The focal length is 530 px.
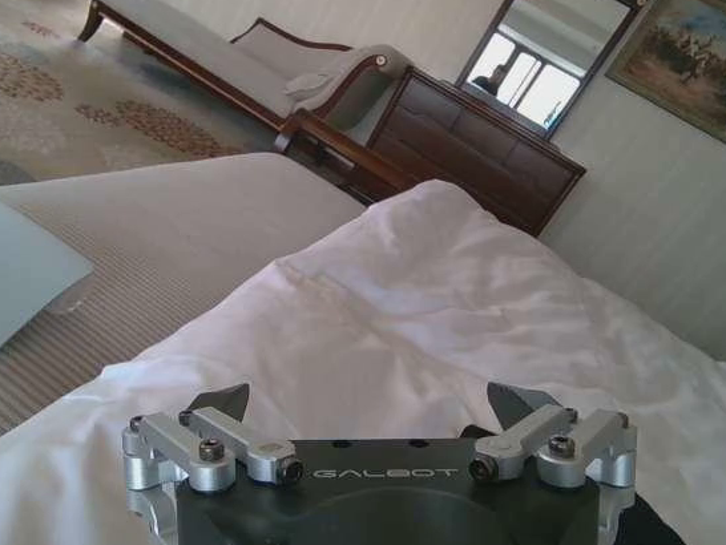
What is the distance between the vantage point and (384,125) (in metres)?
3.116

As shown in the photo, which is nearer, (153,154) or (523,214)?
(153,154)

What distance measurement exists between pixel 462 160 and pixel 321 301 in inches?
104.81

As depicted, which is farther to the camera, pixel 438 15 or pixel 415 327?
pixel 438 15

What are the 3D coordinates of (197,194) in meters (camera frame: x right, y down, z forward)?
(-0.344, -0.162, 1.075)

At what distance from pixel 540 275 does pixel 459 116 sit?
79.55 inches

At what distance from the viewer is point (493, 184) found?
3.037 meters

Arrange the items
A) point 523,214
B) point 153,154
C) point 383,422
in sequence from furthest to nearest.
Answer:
point 523,214 → point 153,154 → point 383,422

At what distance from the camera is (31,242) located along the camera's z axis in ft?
1.881

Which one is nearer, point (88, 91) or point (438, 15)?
point (88, 91)

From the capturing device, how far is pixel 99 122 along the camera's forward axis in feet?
7.480

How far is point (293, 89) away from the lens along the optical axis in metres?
3.041

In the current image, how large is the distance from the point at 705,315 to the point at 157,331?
366.4 centimetres

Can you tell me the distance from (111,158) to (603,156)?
9.235 feet

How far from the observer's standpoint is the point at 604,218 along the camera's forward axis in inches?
134.01

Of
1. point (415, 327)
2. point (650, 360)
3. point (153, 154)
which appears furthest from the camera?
point (153, 154)

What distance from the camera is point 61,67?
8.596ft

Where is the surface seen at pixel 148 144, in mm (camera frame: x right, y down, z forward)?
(-986, -590, 2362)

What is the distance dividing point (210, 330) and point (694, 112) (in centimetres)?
355.3

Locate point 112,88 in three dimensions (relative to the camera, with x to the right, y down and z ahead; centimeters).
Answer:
(-134.6, -99.0, 274.8)

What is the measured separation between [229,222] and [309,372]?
2.251ft

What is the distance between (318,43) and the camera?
355.1 cm

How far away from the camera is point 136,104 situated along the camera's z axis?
2.723 meters
